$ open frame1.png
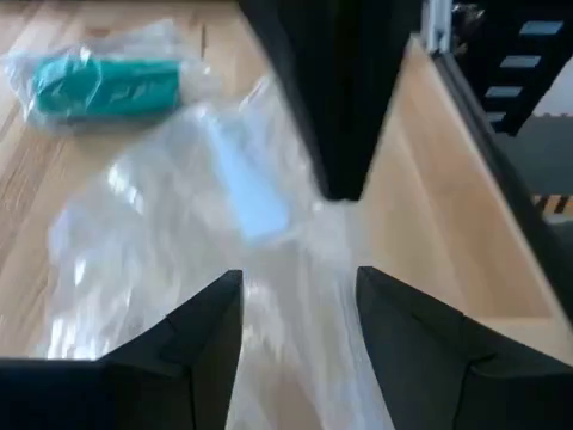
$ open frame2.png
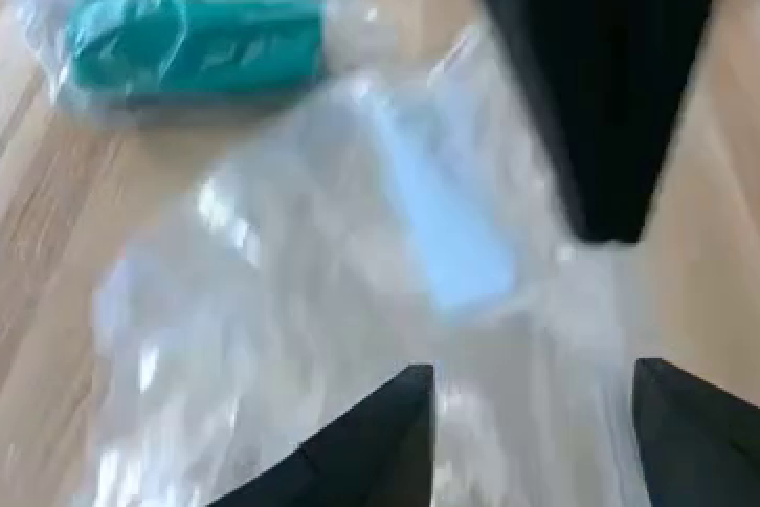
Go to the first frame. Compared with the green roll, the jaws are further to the right in the image.
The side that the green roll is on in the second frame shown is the left.
